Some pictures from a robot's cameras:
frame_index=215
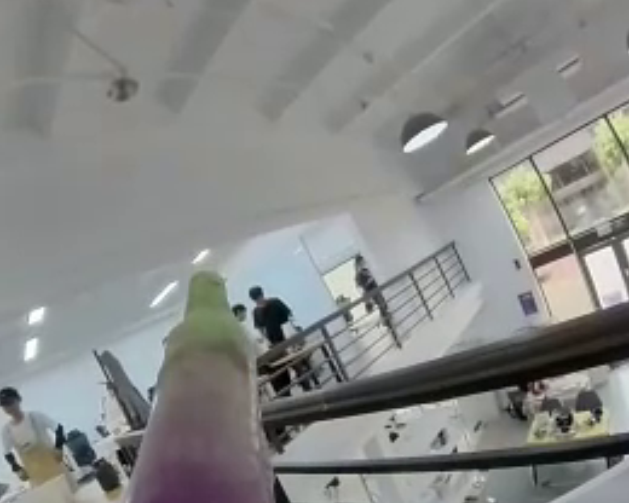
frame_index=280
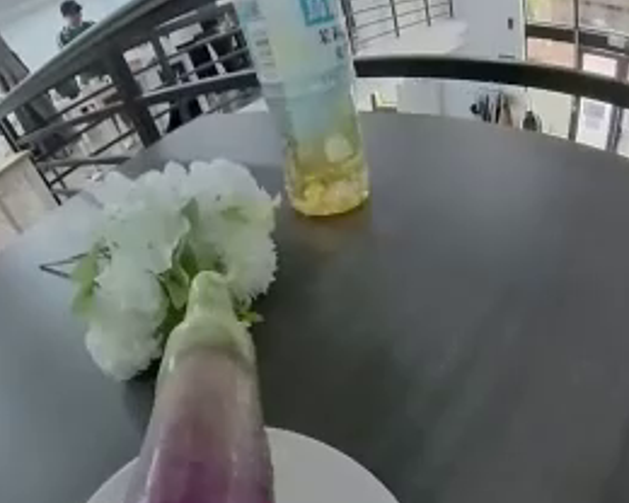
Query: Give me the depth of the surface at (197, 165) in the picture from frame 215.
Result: 12.6 feet
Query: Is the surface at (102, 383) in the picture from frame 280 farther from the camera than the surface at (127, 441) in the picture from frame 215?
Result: no
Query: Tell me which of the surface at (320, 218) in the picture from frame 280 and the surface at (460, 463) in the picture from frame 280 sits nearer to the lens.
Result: the surface at (460, 463) in the picture from frame 280
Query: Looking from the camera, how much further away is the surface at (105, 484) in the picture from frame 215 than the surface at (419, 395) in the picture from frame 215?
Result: 3.0 feet
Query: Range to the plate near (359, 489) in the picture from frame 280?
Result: 0.4 feet
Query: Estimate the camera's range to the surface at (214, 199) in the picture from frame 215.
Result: 12.5 feet
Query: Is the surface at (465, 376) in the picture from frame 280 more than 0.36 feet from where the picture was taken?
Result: yes
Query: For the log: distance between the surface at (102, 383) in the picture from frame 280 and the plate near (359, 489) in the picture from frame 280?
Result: 0.5 feet
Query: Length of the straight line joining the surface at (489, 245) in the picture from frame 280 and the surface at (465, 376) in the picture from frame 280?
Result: 0.4 feet
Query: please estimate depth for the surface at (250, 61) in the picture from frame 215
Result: 13.0 feet
